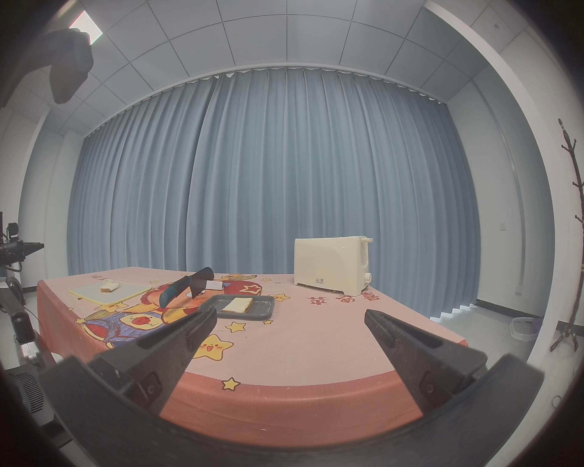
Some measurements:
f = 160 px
Looking through the camera, the cream toaster at (335, 263) is about 426 mm away.
The true width of the cream toaster at (335, 263) is 150 mm.
The distance separating the knife at (197, 281) and the cream toaster at (335, 263) is roughly 389 mm.
